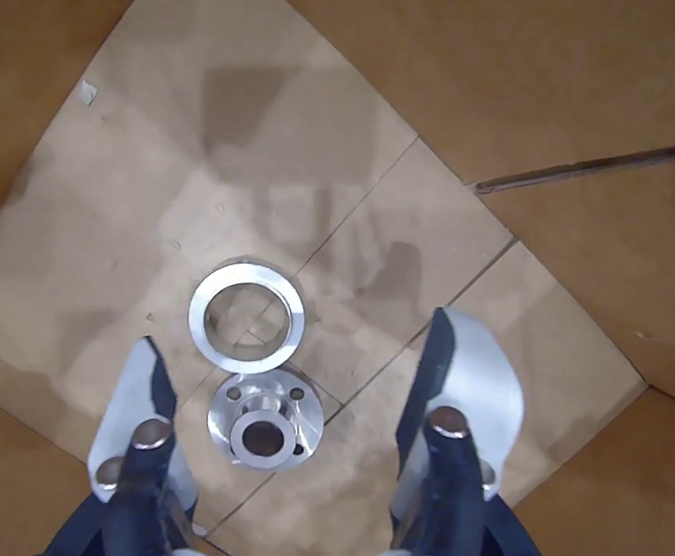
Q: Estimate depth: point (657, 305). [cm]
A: 13.3 cm from the camera.
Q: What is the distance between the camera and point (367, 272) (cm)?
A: I'd estimate 18.0 cm.
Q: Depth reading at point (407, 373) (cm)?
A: Roughly 19.0 cm.
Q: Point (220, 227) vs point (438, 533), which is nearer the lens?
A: Point (438, 533) sits closer.
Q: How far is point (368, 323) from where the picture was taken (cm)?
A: The depth is 18.4 cm.
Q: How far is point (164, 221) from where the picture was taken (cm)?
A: About 16.7 cm.
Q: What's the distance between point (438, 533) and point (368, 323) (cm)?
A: Roughly 12.2 cm in a straight line.
